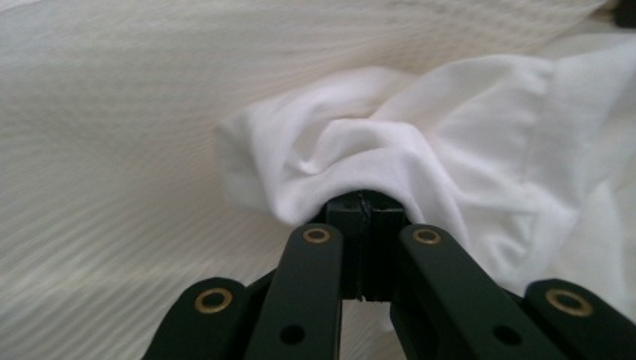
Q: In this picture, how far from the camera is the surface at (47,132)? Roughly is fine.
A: 19 centimeters
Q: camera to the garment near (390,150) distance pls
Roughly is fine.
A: 10 centimeters
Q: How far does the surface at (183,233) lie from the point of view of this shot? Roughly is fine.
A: 18 centimeters
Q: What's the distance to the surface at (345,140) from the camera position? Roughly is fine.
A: 11 centimeters
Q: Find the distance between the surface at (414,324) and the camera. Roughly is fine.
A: 7 centimeters
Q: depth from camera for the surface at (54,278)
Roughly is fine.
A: 15 centimeters
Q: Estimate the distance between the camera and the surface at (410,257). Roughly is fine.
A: 7 centimeters
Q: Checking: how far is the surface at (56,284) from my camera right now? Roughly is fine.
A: 15 centimeters
